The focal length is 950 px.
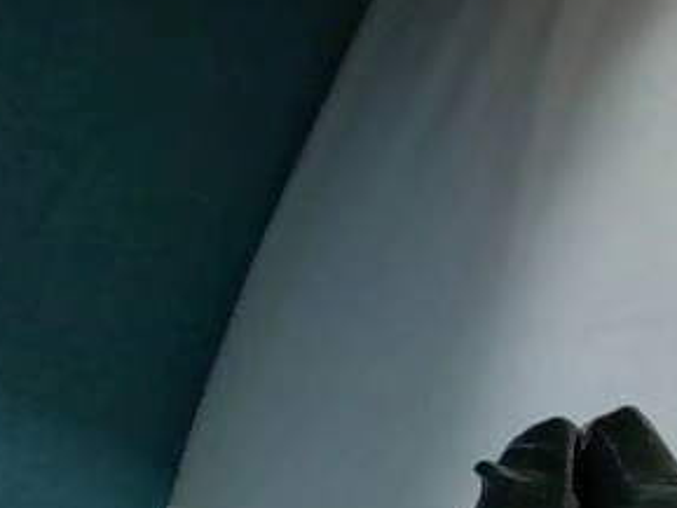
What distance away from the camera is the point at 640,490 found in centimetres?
7.7

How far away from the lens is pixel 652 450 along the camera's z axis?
87 millimetres

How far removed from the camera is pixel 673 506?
0.247 ft

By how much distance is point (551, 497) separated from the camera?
0.08 metres

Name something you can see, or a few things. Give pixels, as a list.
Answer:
- teal panel (22, 216)
